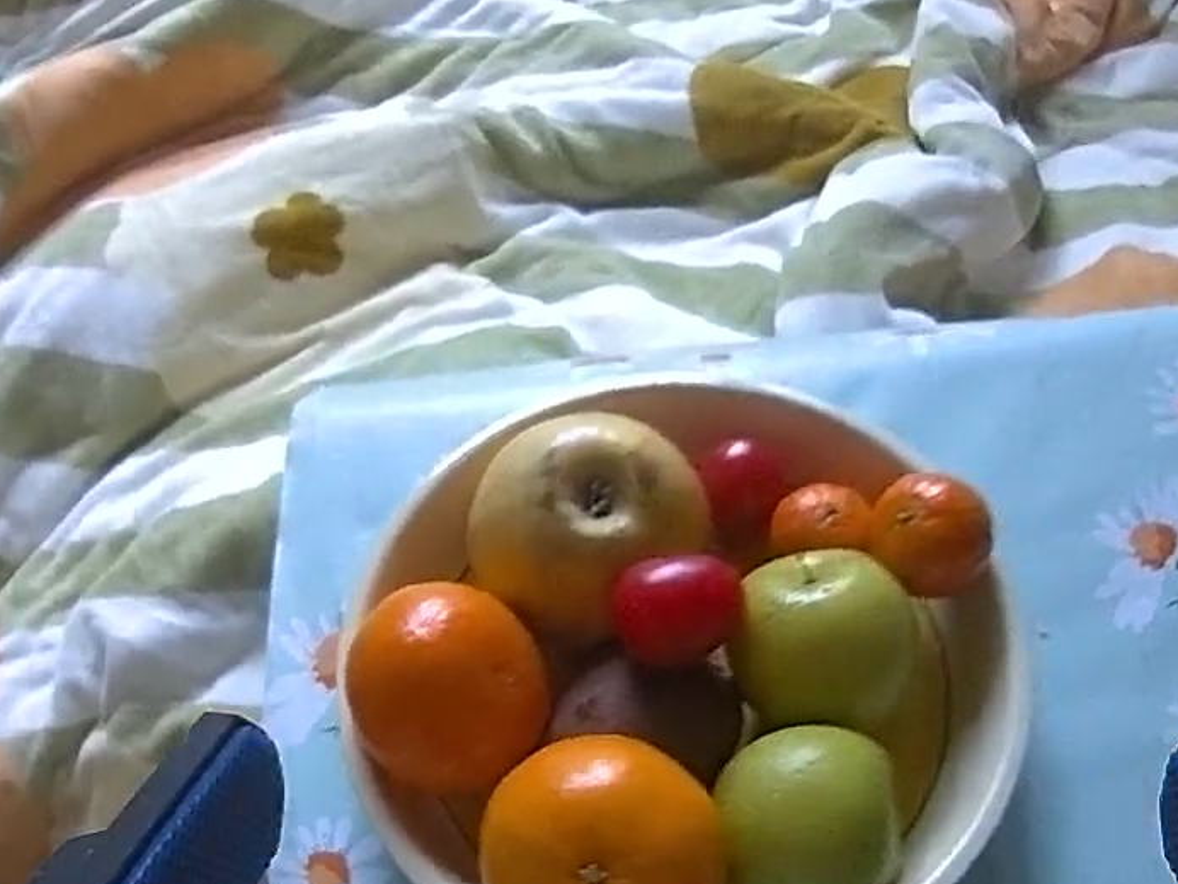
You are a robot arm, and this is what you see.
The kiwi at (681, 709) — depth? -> Estimated at 27 cm.
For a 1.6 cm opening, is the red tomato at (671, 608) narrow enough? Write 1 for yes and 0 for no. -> 0
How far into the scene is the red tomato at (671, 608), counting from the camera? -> 27 cm, roughly.
